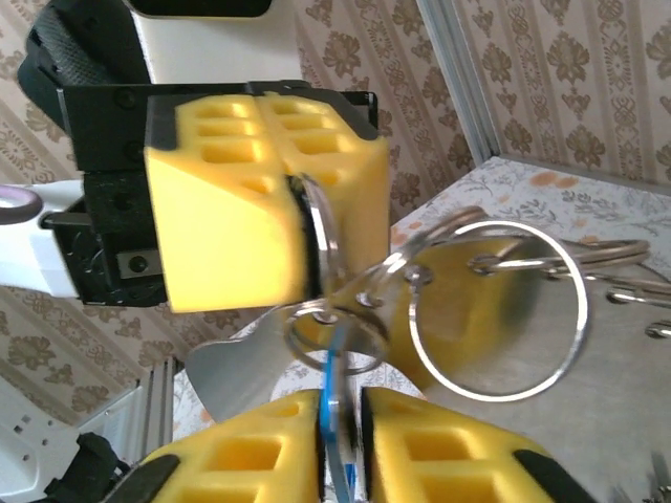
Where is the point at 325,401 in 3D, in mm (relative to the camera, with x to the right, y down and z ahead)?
(-2, 28, 76)

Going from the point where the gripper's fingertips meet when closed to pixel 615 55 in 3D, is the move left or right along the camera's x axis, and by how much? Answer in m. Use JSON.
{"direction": "right", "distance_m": 0.333}

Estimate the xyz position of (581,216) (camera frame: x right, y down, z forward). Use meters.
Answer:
(0.319, -0.046, 0.533)

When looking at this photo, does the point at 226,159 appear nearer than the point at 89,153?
Yes

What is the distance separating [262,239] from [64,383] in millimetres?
835

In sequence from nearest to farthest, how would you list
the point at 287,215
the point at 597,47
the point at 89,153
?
the point at 287,215 → the point at 89,153 → the point at 597,47

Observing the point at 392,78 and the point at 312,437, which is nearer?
the point at 312,437

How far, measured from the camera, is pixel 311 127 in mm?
98

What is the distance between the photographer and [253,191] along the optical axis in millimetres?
69

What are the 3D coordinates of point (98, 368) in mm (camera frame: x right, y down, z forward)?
(-430, 210, 725)

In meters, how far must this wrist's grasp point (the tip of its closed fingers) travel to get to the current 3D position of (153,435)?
0.629

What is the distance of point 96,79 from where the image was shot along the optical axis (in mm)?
172

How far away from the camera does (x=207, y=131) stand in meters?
0.091

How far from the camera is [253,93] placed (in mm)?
114

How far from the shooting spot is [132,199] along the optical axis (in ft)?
0.422

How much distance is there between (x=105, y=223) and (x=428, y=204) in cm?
66.4

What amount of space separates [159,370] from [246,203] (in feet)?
2.553

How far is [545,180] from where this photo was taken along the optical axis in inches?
24.83

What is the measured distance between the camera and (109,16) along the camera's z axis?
17.5 cm

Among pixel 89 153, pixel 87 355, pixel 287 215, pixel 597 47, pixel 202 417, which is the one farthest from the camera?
pixel 87 355

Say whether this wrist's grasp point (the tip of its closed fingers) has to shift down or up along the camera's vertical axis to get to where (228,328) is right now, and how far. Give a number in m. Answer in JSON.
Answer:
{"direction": "down", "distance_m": 0.112}

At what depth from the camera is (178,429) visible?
59.0cm

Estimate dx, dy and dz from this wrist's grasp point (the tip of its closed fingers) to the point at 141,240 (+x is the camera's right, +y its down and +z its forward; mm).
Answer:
(-68, -39, 44)

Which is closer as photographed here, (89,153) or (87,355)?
(89,153)

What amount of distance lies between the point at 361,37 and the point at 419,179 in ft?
0.920

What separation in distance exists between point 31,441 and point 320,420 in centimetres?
44.4

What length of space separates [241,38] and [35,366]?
78.5cm
